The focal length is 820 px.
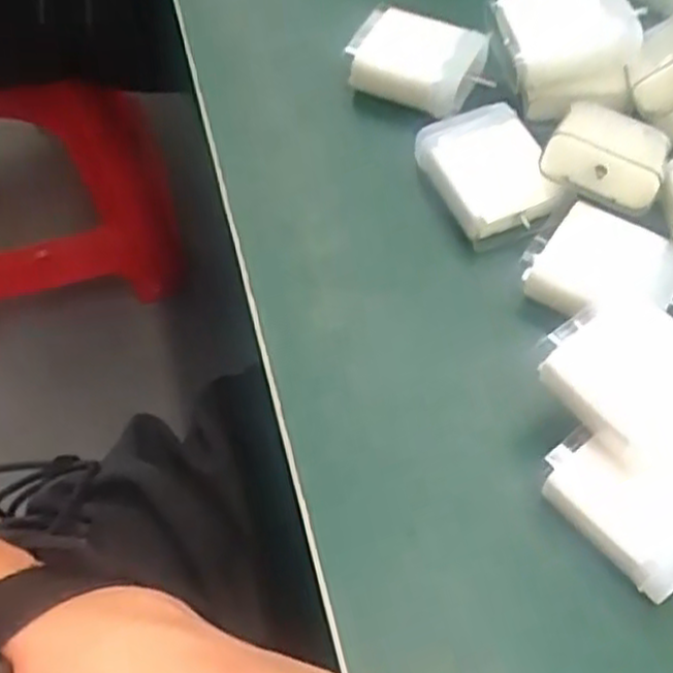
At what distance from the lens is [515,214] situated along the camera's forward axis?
30.3 centimetres

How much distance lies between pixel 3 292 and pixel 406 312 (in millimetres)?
953

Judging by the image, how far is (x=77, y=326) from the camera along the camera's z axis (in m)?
1.160

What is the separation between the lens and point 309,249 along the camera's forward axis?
1.024ft

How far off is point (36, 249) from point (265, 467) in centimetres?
77.8

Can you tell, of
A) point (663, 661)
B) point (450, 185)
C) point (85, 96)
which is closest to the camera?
point (663, 661)

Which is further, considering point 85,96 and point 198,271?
point 198,271

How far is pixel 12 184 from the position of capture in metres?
1.279

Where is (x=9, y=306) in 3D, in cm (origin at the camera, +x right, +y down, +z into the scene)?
(-44.2, -4.1, 113.0)

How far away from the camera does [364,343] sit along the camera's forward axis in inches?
11.41

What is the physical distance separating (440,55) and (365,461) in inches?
7.11

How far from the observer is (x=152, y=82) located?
2.644 ft

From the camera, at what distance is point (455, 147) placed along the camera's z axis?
313mm

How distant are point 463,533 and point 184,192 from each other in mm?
900

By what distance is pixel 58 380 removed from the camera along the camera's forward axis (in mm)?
1238

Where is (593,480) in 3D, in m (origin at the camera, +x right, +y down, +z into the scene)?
(0.076, 0.043, 0.240)

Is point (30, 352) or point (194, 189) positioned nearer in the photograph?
point (194, 189)

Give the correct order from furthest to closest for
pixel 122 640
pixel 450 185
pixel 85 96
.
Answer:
pixel 85 96
pixel 450 185
pixel 122 640

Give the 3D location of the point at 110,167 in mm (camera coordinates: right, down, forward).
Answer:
(-284, -212, 1048)

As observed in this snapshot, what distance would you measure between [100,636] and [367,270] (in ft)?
0.513

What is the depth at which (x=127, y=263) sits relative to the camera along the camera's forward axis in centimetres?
114.9

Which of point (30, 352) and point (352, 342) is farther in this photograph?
point (30, 352)

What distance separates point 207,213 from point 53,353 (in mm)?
312
